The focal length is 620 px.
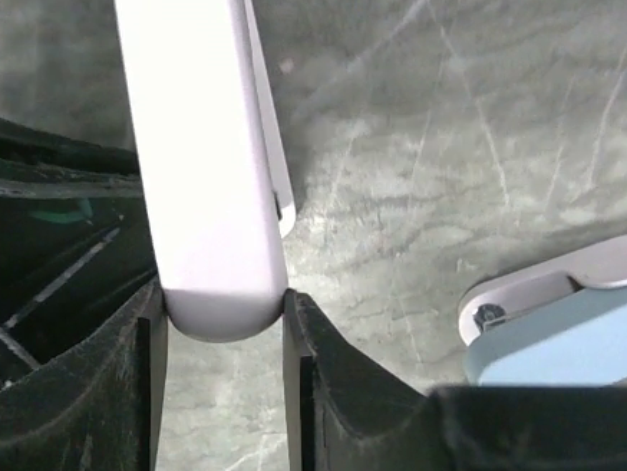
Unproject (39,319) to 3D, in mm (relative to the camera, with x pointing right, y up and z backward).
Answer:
(-79, -24, -171)

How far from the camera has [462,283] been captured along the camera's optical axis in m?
0.22

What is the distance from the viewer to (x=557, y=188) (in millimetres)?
197

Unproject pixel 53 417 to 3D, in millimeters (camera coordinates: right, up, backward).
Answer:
(-31, -22, -73)

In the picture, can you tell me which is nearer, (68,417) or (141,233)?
(68,417)

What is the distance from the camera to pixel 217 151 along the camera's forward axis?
0.446 ft

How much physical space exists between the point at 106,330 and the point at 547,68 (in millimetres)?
142

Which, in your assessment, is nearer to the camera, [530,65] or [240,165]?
[240,165]

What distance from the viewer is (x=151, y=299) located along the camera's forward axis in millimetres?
137

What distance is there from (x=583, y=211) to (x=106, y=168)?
5.80 inches

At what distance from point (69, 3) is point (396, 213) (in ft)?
0.43

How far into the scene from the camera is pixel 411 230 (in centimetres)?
21.2

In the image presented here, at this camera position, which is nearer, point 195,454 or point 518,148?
point 518,148

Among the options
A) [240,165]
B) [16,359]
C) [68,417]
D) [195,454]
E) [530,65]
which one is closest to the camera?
[68,417]

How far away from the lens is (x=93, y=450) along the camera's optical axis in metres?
0.08

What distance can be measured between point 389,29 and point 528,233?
0.08m

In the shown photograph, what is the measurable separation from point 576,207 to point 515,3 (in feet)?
0.21

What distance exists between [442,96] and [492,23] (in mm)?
24

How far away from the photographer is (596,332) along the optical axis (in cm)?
17.6

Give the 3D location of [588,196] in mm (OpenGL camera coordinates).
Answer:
(83, 12, -197)

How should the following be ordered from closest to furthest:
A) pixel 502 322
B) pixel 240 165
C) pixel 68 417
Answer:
pixel 68 417
pixel 240 165
pixel 502 322

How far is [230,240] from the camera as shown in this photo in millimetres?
138

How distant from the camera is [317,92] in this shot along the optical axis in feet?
0.65
